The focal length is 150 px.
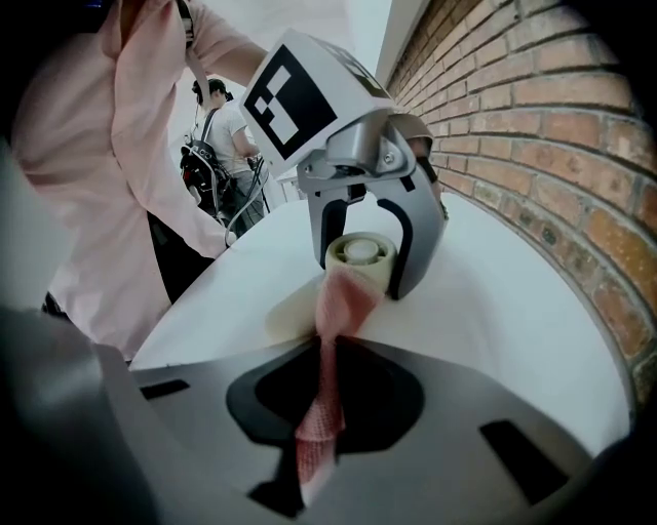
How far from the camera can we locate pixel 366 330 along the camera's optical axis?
0.12 metres

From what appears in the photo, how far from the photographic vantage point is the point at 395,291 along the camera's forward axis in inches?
5.36

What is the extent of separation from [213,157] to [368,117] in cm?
146.4

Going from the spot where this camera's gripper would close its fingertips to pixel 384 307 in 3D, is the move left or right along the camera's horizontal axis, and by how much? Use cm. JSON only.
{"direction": "right", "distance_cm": 6.1}

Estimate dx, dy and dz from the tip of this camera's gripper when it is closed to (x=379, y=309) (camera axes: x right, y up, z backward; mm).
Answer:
(56, 5, -35)

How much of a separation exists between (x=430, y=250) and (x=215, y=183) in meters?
1.40

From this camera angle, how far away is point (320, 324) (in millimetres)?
108

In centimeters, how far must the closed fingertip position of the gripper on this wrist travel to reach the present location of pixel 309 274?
9.9

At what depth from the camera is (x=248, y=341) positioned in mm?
126

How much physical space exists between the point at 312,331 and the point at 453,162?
24.70 inches

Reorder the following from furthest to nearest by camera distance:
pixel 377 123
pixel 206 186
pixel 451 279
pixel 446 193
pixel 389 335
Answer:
pixel 206 186 → pixel 446 193 → pixel 451 279 → pixel 389 335 → pixel 377 123

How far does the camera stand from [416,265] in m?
0.11

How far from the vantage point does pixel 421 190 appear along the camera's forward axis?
8.3cm

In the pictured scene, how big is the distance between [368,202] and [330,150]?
1.162ft

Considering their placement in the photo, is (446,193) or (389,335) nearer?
(389,335)

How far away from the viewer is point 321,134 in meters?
0.07

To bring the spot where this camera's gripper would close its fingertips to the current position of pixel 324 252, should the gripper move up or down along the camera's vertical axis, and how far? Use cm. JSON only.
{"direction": "up", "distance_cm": 6.0}

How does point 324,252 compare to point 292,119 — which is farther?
point 324,252

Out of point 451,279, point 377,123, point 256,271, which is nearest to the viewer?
point 377,123

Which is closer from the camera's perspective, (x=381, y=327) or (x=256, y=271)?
(x=381, y=327)

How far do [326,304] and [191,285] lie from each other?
0.828 ft

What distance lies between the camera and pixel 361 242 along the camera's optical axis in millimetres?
159

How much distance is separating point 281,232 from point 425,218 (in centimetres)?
28.8

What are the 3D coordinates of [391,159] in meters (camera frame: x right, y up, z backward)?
(0.037, 0.058, -0.077)

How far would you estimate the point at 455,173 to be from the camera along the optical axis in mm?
383

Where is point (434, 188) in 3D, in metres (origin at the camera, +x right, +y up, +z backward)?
(0.074, 0.050, -0.090)

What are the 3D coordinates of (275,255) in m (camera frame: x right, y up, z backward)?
(-0.088, 0.006, -0.249)
